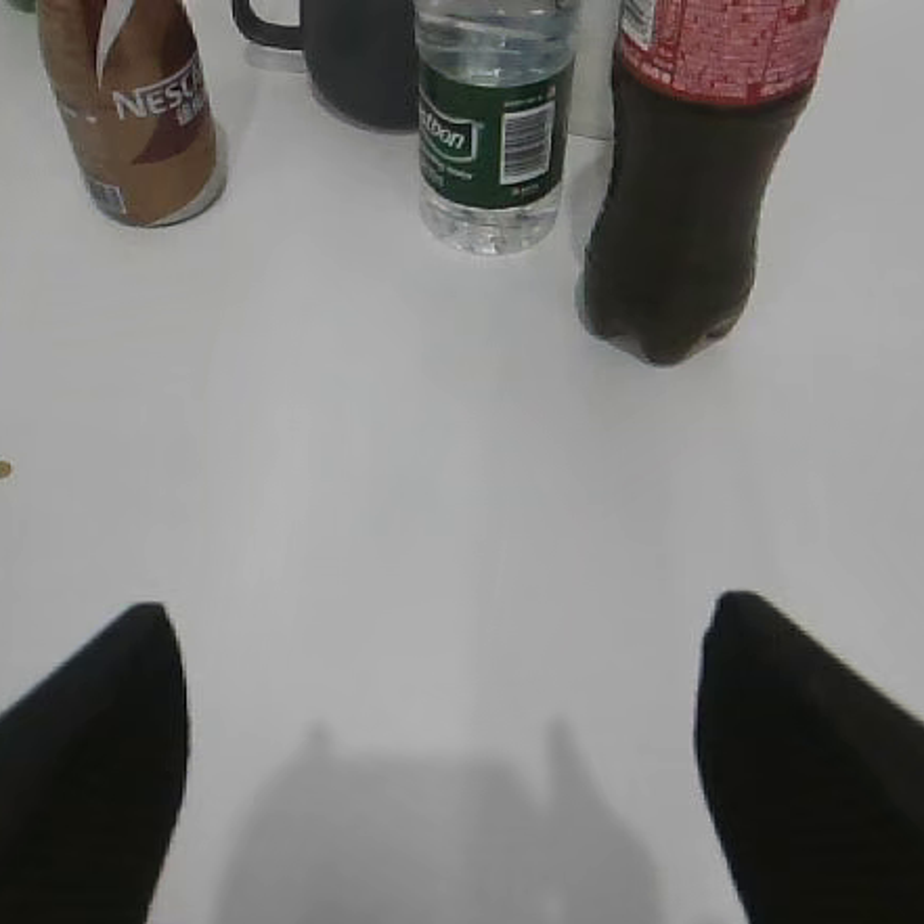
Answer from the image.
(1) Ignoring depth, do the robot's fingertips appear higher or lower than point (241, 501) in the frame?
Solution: lower
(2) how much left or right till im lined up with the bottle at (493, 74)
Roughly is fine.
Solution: 20 millimetres right
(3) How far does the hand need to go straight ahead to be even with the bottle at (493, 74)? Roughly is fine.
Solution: 265 millimetres
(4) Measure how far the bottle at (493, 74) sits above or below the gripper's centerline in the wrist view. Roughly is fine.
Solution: 50 millimetres up
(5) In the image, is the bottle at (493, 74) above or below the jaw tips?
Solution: above
